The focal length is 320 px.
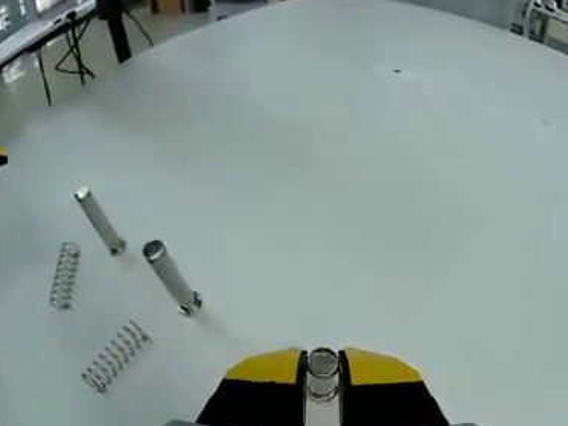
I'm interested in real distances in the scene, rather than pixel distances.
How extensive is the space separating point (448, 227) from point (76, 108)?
0.531 m

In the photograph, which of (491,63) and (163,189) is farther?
(491,63)

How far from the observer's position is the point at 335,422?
135 mm

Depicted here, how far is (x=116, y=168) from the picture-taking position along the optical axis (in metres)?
0.293

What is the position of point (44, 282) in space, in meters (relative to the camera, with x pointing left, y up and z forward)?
(0.194, -0.055, 0.203)

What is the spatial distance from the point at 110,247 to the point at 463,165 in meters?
0.304

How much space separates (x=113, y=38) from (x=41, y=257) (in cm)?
59.1

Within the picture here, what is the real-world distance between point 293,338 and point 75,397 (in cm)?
14.5

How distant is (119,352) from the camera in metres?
0.166

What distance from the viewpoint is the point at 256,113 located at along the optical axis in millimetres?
338

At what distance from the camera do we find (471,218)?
21.6 cm

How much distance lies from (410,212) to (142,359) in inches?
8.15

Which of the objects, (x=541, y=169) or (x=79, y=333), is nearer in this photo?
(x=79, y=333)

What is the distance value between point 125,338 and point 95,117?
0.341 metres

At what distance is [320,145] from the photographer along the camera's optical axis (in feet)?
0.950

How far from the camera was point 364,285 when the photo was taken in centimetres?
18.9

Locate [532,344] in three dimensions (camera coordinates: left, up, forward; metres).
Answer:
(-0.150, -0.082, 0.142)

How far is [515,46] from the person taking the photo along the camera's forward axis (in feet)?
1.840

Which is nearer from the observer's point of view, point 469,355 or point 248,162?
point 469,355

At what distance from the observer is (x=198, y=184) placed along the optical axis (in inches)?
10.39

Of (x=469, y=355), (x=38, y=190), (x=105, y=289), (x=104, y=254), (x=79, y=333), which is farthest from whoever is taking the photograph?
(x=38, y=190)

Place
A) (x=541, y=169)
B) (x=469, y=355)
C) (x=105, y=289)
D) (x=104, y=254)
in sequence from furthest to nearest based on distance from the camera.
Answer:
1. (x=541, y=169)
2. (x=104, y=254)
3. (x=105, y=289)
4. (x=469, y=355)

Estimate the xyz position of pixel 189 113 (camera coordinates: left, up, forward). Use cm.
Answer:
(11.1, 11.5, 35.3)
